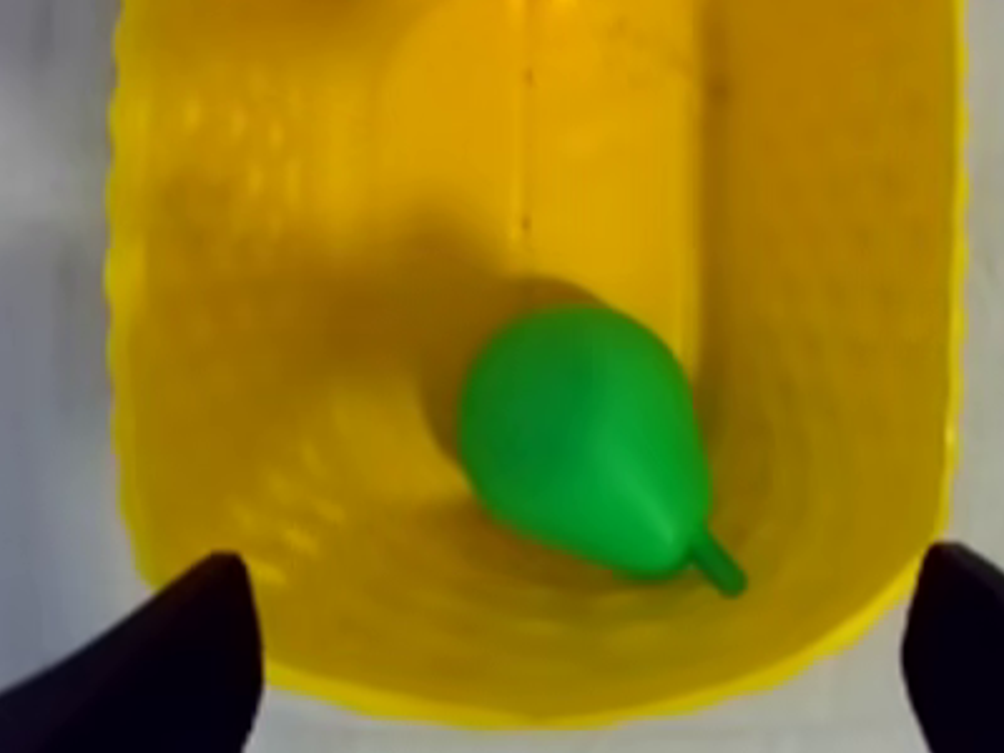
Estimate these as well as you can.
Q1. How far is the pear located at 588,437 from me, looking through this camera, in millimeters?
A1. 247

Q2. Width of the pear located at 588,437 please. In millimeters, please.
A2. 63

